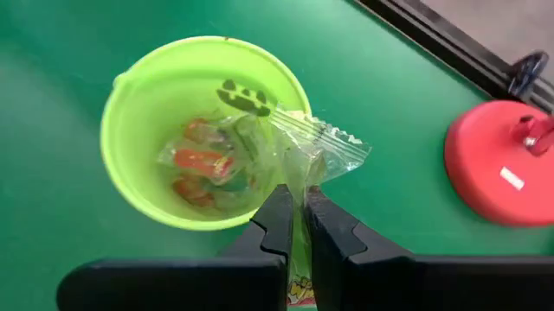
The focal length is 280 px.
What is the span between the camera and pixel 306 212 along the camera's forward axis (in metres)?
0.09

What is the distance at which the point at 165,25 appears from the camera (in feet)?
1.17

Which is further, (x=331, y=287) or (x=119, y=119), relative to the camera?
(x=119, y=119)

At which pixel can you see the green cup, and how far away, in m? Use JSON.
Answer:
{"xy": [203, 130], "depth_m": 0.287}

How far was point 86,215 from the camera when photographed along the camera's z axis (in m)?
0.28

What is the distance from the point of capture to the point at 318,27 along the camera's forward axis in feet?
1.23

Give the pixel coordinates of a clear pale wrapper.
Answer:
(316,148)

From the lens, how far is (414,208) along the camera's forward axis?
0.31 m

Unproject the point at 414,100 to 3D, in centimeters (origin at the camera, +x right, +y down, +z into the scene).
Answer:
(17.5, -6.7, 35.2)

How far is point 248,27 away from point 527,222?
0.39 meters

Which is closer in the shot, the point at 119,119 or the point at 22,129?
the point at 119,119

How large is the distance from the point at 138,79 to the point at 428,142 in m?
0.32

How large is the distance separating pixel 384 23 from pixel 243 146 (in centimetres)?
27.6

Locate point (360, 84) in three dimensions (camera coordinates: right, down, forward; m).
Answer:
(0.107, -0.087, 0.352)

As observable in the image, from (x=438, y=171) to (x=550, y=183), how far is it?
11.1cm

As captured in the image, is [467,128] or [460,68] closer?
[467,128]

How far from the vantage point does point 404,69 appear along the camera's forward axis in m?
0.36

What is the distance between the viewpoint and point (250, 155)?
262 millimetres

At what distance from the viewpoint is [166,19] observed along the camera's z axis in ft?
1.17
